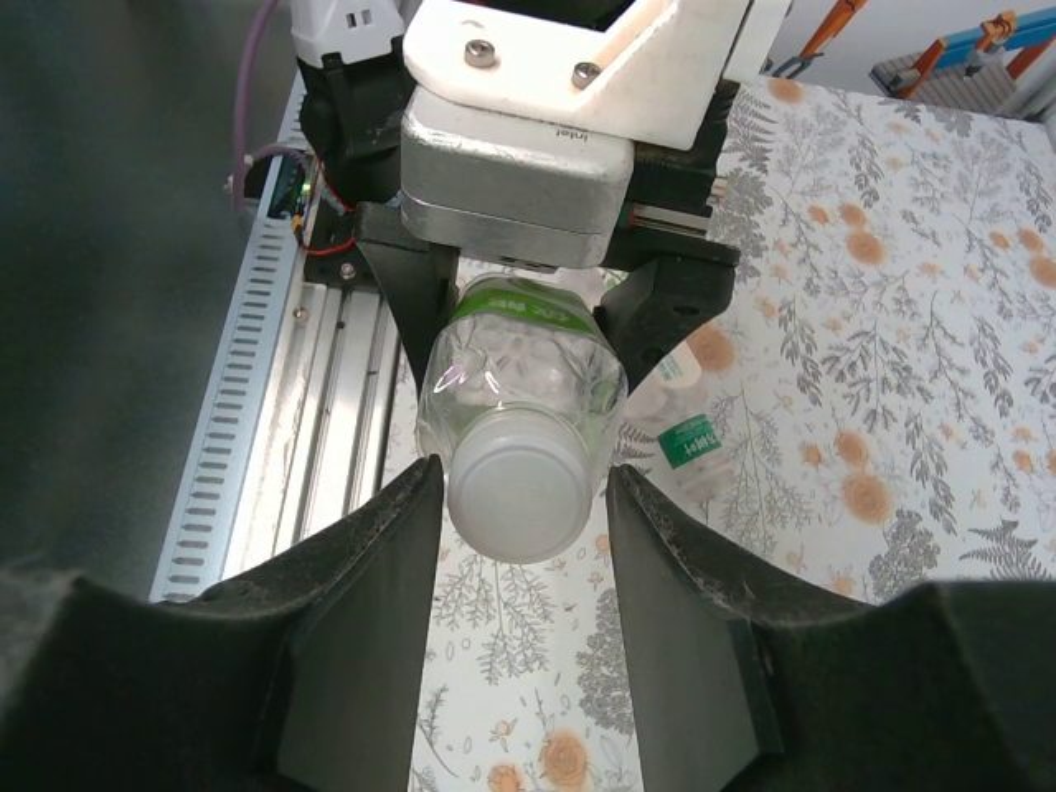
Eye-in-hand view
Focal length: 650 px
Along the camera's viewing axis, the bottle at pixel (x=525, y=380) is 16.3 cm out.
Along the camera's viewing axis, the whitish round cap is 13.8 cm out.
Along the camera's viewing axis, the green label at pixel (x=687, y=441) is 46.7 cm out.
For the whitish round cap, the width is 3.0 cm.
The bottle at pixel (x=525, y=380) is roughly 5.2 cm across.
